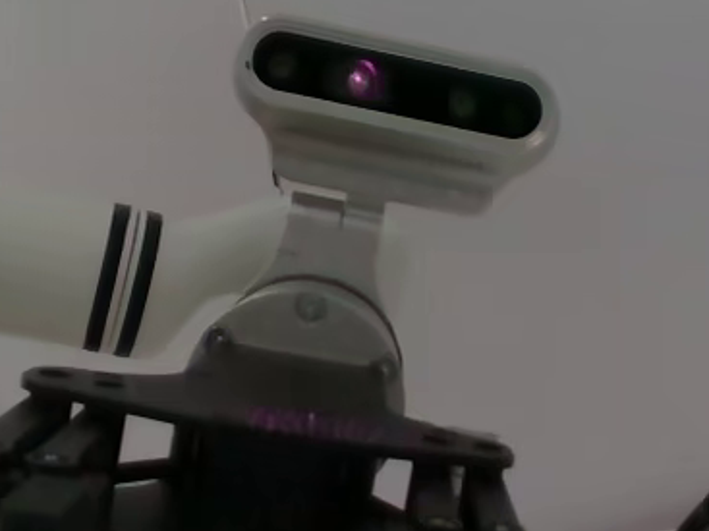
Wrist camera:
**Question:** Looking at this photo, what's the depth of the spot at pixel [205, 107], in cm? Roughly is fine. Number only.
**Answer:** 76

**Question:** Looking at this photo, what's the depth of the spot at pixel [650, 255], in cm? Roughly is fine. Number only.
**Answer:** 83

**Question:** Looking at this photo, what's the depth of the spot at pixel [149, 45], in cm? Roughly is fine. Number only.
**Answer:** 75

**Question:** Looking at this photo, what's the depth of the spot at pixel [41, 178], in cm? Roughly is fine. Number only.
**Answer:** 74

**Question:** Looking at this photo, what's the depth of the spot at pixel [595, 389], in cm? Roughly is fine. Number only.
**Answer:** 82

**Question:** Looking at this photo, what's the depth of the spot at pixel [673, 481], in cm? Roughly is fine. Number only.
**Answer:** 84

